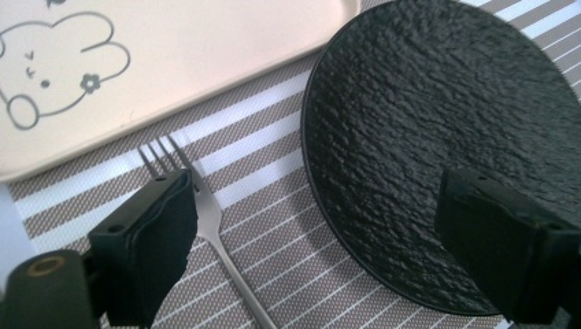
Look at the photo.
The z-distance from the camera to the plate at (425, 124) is 20.3cm.
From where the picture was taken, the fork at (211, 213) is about 17.4cm away.
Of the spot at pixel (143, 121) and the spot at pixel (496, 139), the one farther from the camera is the spot at pixel (496, 139).
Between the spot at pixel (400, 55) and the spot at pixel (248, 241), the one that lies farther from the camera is the spot at pixel (400, 55).
